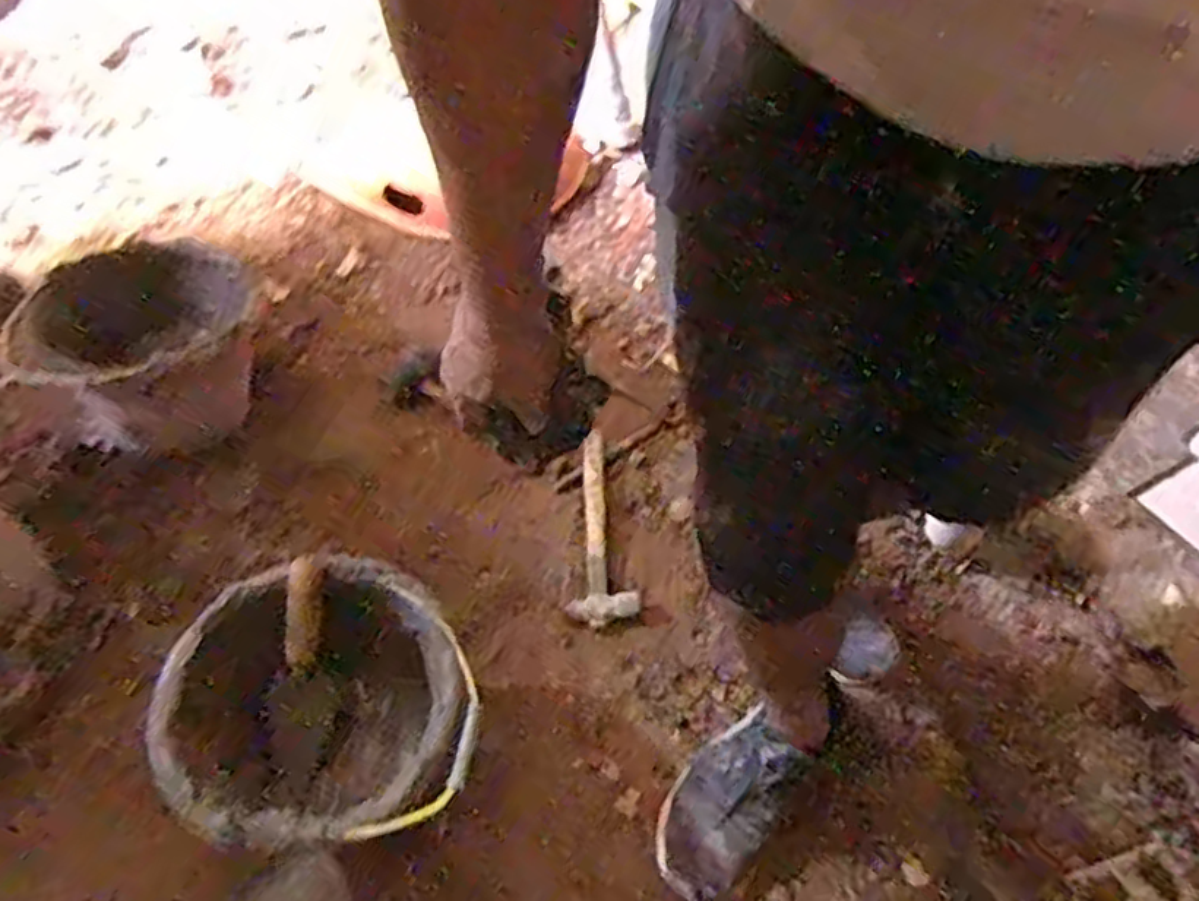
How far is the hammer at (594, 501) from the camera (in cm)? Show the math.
Edges: (590, 431), (634, 617)
True span parallel to the image plane ≈ 24.5 cm
Span in the image = √((634 − 590)² + (617 − 431)²) = 191 px
Focal length ≈ 910 px
Distance from the camera = focal length × true span ÷ span in the image = 910 × 24.5 ÷ 191 = 116.7 cm
